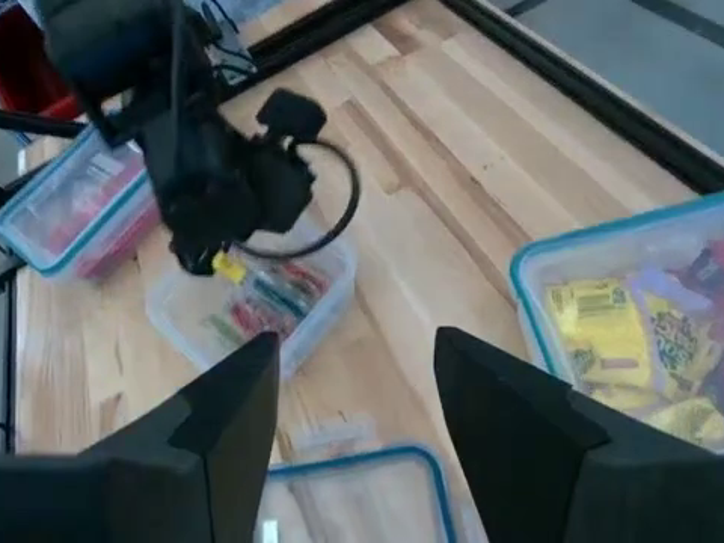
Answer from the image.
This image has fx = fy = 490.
[INFO] distance camera to the spot at pixel x=469, y=309: 0.459m
[INFO] the spot at pixel x=214, y=424 camera distance: 0.063m
[INFO] spatial distance the spot at pixel x=157, y=276 to the spot at pixel x=469, y=309: 0.371m
[INFO] camera-to-spot at pixel x=116, y=193 distance: 0.556m
[INFO] estimated depth of the spot at pixel x=681, y=160: 0.472m
[INFO] the spot at pixel x=225, y=39 depth estimate: 0.785m
[INFO] the spot at pixel x=157, y=276 distance from lens: 0.582m
[INFO] the spot at pixel x=487, y=460 camera range: 0.084m
